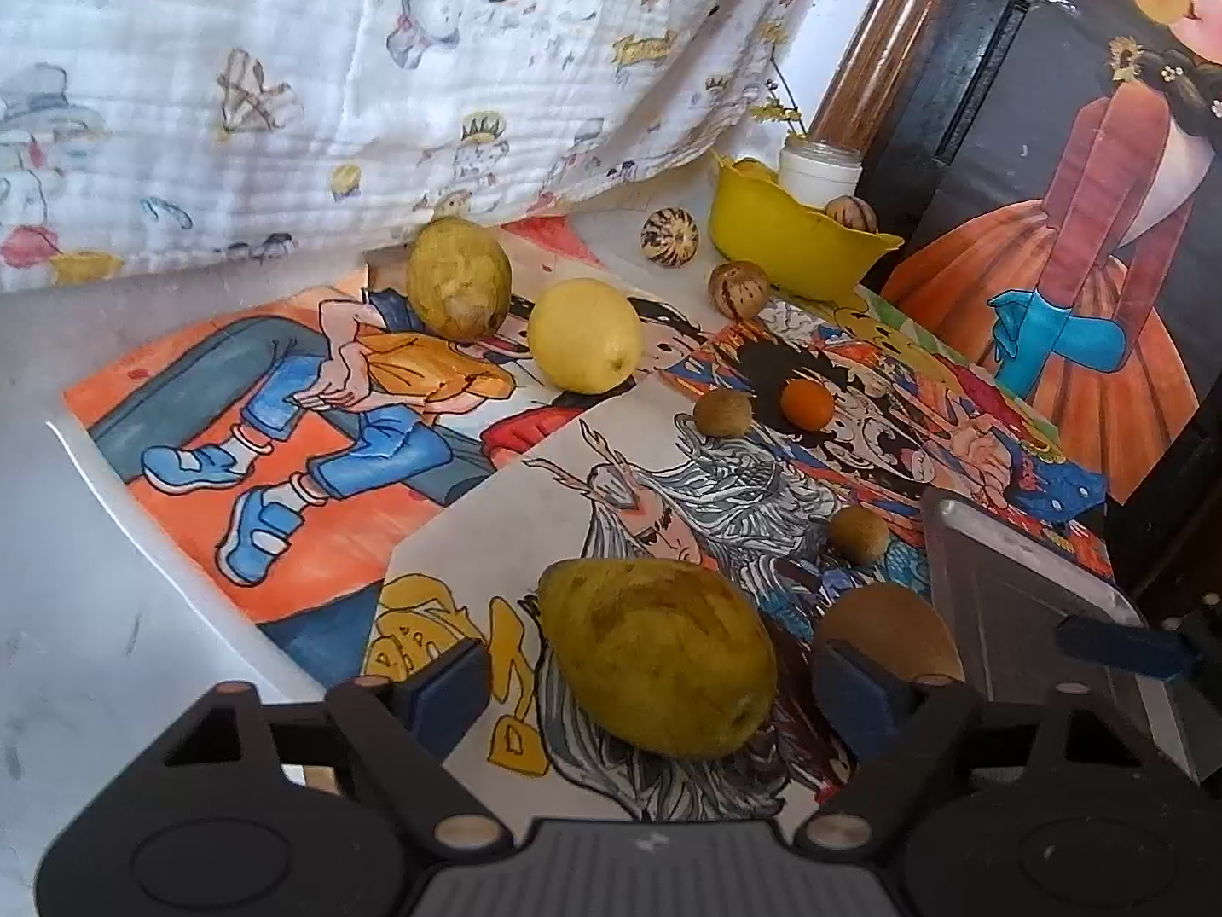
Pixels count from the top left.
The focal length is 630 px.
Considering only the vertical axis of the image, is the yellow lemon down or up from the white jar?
Down
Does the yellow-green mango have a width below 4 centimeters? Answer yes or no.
No
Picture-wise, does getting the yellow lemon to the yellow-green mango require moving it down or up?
Down
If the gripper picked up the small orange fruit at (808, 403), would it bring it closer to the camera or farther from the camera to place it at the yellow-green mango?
Closer
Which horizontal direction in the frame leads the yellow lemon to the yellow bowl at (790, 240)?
Right
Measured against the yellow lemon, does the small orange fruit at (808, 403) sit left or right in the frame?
Right
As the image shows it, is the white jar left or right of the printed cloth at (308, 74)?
Right
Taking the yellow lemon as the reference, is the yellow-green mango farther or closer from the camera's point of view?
Closer
